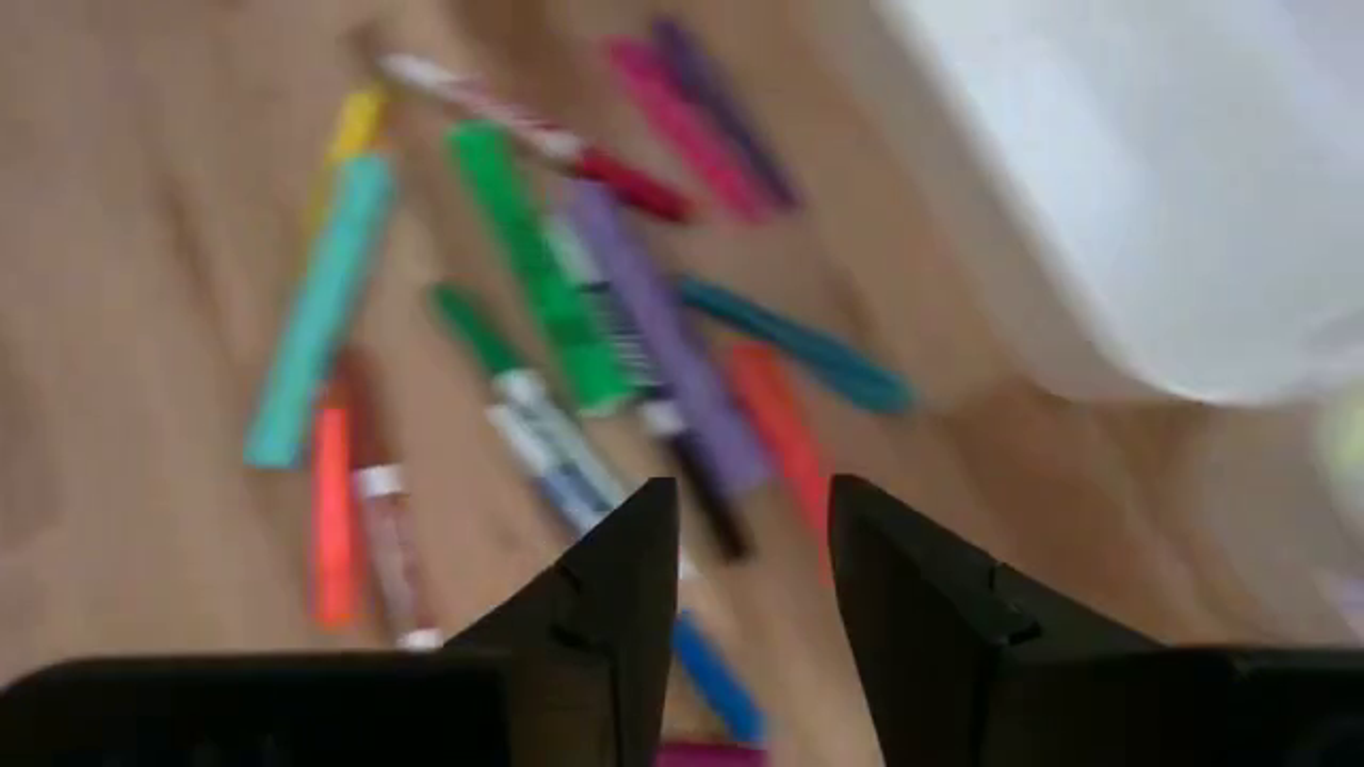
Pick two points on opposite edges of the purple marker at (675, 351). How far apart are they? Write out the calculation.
True size ≈ 12.1 cm
Edges: (580, 179), (750, 487)
Size in the image = √((750 − 580)² + (487 − 179)²) = 352 px
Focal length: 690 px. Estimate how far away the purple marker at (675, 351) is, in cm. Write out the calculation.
Depth = focal length × true size ÷ size in the image = 690 × 12.1 ÷ 352 = 23.7 cm
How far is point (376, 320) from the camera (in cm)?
26.3
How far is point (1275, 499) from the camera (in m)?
0.198
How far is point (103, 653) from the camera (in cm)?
26.5
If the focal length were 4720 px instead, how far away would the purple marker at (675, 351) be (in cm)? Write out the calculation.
Depth = focal length × true size ÷ size in the image = 4720 × 12.1 ÷ 352 = 162.2 cm
